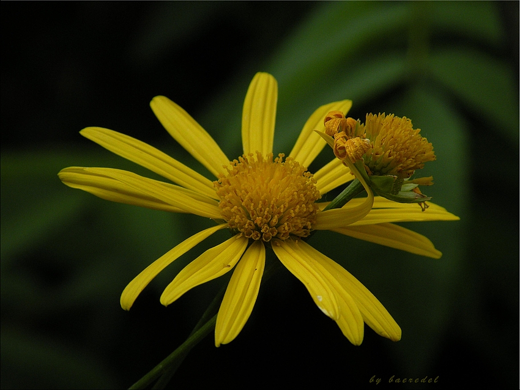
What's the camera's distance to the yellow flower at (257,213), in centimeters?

9.7 cm

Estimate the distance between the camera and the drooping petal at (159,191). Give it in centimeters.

9.4 cm

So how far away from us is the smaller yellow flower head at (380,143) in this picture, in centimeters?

9.2 cm

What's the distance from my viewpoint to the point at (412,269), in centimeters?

12.2 cm

